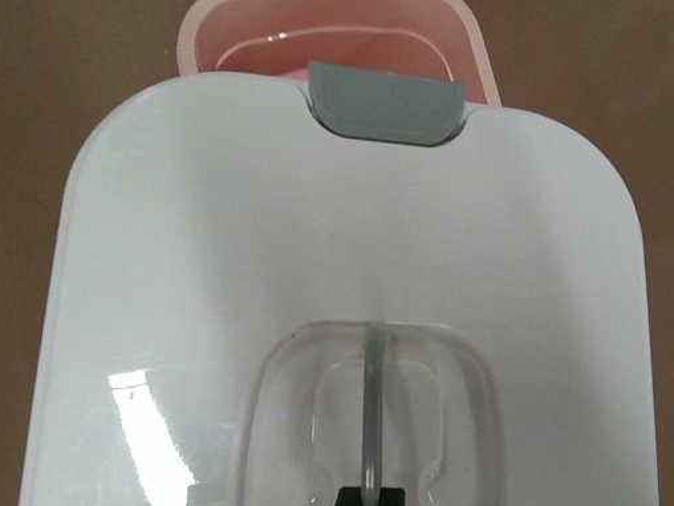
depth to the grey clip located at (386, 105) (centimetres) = 20.6
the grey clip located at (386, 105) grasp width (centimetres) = 2.8
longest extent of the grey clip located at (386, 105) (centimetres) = 6.3
